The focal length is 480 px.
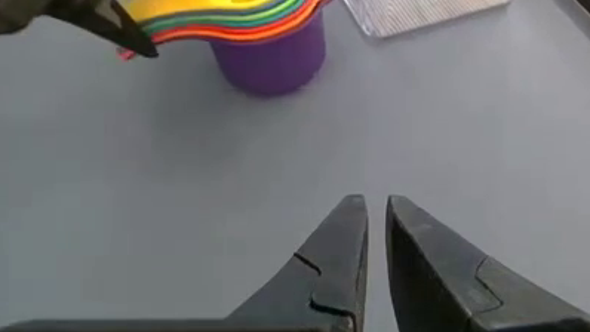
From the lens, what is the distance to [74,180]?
345mm

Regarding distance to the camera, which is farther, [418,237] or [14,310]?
[14,310]

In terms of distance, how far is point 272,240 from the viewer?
297 millimetres

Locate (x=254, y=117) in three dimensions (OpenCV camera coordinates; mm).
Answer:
(-29, -36, 361)

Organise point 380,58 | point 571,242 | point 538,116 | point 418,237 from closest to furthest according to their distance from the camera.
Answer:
point 418,237, point 571,242, point 538,116, point 380,58

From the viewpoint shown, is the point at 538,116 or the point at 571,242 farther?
the point at 538,116

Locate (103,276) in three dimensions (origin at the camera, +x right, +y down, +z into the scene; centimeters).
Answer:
(-11.1, 6.4, 29.6)

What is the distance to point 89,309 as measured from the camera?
0.284 meters

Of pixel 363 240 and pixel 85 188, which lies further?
pixel 85 188

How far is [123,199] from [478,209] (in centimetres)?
22.7

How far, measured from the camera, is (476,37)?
0.390m

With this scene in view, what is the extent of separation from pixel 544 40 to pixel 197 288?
1.072ft

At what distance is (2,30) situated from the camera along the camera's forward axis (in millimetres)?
240

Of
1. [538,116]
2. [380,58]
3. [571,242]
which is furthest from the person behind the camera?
[380,58]

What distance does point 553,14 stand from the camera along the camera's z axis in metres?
0.398

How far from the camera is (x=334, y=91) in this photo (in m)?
0.370

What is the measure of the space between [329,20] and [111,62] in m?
0.190

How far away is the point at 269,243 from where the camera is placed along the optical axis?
0.295 meters

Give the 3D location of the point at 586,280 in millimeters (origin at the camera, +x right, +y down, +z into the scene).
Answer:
(162, 64, 256)

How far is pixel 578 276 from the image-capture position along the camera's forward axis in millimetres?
258

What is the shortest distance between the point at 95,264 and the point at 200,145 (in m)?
0.102

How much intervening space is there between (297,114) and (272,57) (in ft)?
0.151

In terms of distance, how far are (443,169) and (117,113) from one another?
24.6 centimetres
